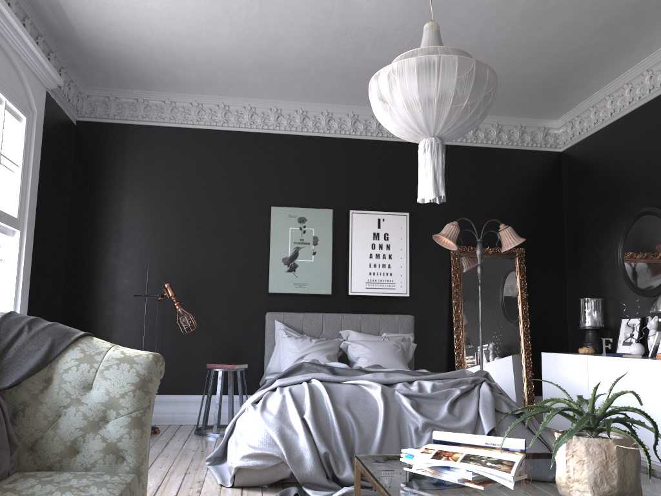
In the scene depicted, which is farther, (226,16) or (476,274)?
(476,274)

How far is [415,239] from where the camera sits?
722 centimetres

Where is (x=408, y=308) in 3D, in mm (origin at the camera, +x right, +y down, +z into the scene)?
(972, 606, 7096)

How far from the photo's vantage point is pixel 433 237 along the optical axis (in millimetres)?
6643

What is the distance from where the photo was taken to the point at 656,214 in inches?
227

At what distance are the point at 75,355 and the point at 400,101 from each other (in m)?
2.19

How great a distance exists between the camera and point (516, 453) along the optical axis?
1.93 meters

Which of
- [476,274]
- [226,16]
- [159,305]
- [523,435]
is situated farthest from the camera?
[476,274]

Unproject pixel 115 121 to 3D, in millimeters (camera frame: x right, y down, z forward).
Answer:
(-2577, -1648, 6852)

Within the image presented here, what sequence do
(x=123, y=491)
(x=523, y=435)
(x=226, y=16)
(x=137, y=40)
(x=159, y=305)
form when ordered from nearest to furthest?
(x=123, y=491) → (x=523, y=435) → (x=226, y=16) → (x=137, y=40) → (x=159, y=305)

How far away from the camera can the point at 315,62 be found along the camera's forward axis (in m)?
6.07

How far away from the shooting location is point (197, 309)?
674 centimetres

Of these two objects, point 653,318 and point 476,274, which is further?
point 476,274

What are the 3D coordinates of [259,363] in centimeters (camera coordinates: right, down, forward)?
(-84, 123, 676)

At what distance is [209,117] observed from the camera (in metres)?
6.99

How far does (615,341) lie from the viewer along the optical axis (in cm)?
639

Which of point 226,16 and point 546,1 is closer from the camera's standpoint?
point 546,1

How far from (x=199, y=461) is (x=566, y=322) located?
16.3ft

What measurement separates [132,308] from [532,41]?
515 cm

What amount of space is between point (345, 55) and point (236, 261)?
2.67 m

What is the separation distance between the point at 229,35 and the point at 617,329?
5169mm

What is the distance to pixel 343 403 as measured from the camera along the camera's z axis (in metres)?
4.15

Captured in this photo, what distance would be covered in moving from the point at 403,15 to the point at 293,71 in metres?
1.57
